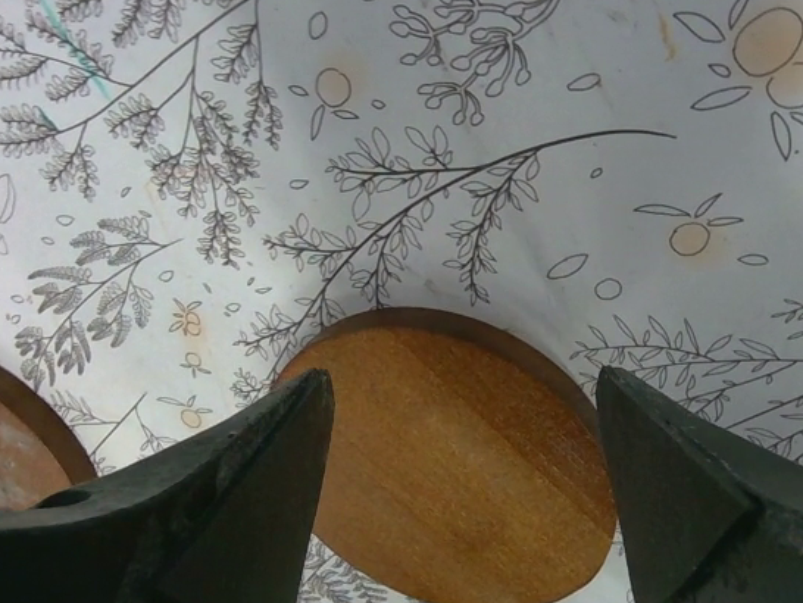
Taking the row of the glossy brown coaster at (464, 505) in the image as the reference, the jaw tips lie above it.
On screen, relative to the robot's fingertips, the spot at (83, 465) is lower.
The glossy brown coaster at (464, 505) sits 0.057 metres from the gripper's fingertips.
